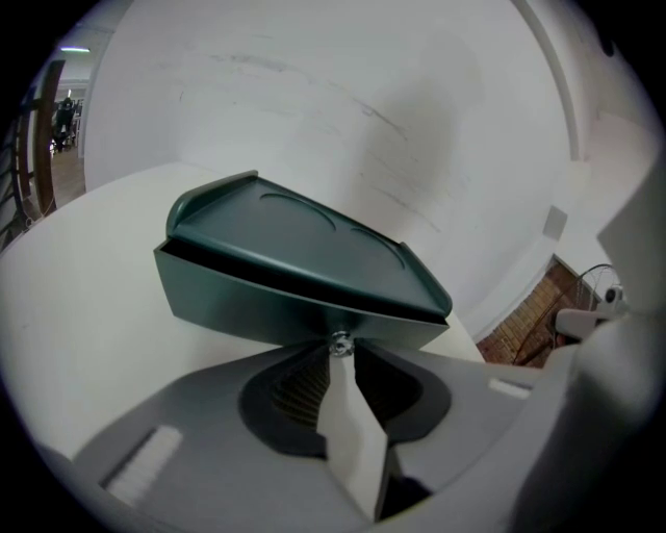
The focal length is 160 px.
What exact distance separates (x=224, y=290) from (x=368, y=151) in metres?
0.406

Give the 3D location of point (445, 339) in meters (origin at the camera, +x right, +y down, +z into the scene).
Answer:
(0.213, 0.143, 0.248)

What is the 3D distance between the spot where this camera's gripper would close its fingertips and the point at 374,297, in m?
0.038

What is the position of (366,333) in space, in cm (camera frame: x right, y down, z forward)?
(2.5, 5.3, 11.6)

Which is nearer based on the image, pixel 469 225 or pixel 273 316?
pixel 273 316

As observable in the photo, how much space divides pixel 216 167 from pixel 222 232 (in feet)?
1.242

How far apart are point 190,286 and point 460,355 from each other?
0.398 metres

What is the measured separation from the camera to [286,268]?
93 millimetres

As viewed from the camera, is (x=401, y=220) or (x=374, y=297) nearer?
(x=374, y=297)

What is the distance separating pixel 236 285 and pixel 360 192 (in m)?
0.387

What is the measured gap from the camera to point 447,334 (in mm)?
265

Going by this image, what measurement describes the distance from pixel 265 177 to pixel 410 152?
1.211 ft

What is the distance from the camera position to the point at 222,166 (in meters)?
0.291

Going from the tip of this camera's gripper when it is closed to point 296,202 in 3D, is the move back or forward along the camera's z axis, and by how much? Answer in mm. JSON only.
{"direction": "forward", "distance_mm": 59}

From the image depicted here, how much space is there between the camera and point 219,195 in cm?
10.3

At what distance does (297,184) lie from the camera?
0.353 m

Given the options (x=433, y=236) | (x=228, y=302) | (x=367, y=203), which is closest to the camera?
(x=228, y=302)

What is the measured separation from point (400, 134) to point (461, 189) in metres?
0.284

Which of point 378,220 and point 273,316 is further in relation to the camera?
point 378,220

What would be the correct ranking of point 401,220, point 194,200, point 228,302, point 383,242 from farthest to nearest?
point 401,220, point 383,242, point 228,302, point 194,200

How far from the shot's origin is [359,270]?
0.421ft

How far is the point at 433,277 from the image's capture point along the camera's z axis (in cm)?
16.0

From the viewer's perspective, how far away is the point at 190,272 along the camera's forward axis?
0.069 metres

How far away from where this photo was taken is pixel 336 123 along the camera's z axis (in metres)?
0.278

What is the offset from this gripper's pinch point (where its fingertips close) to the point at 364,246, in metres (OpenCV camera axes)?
(0.022, -0.073, 0.048)

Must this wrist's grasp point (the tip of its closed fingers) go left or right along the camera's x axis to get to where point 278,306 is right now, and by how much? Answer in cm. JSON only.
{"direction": "left", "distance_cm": 4.4}

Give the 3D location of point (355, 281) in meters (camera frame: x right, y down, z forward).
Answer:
(0.015, 0.012, 0.117)
